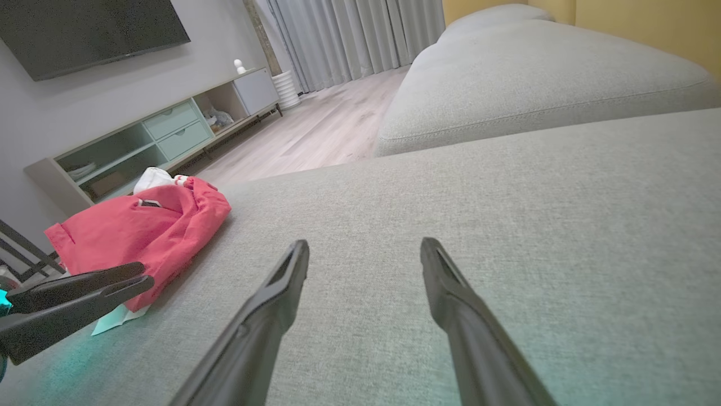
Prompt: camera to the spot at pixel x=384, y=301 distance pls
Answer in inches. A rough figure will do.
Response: 6 in from the camera.

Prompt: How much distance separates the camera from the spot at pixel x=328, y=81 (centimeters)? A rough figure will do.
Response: The depth is 360 cm.

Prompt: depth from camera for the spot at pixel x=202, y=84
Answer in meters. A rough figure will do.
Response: Approximately 2.48 m.

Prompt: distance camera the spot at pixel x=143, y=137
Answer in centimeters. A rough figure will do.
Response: I'd say 180 cm.

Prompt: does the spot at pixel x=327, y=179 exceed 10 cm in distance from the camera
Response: yep

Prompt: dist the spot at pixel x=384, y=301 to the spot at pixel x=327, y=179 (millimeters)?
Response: About 219 mm apart.

